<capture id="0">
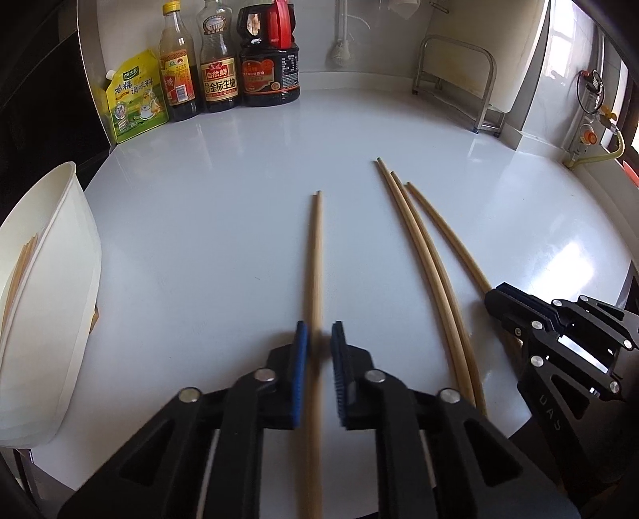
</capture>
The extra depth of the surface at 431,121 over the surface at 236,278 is 17.7 cm.
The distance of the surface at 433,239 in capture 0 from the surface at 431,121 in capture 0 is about 29.2 cm.
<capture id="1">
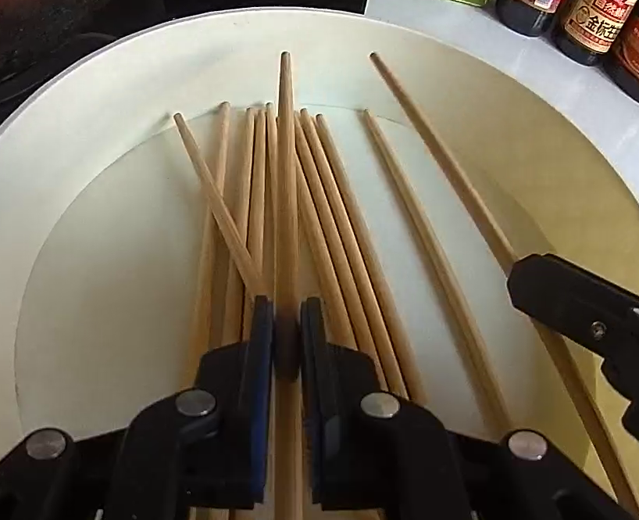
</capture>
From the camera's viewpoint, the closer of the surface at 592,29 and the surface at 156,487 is the surface at 156,487.
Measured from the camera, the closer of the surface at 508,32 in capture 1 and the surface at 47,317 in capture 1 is the surface at 47,317 in capture 1.
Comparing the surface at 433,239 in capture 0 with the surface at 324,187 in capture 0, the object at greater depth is the surface at 324,187 in capture 0.
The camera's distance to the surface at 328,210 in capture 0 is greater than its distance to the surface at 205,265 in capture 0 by 3.1 cm.
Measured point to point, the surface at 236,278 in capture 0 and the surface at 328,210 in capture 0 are 8.7 cm apart.
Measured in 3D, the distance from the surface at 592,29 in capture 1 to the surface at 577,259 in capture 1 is 31.3 cm.
